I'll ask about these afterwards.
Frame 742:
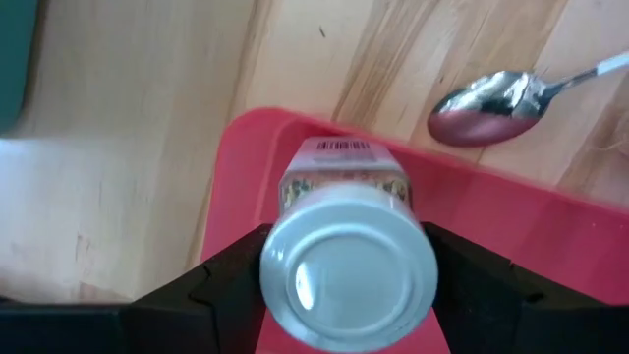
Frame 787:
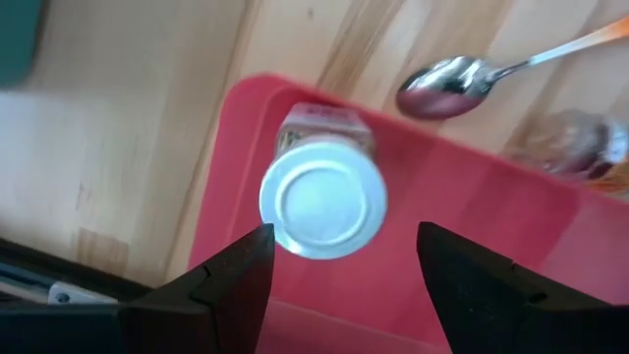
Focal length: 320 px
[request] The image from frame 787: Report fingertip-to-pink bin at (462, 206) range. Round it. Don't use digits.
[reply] fifteen centimetres
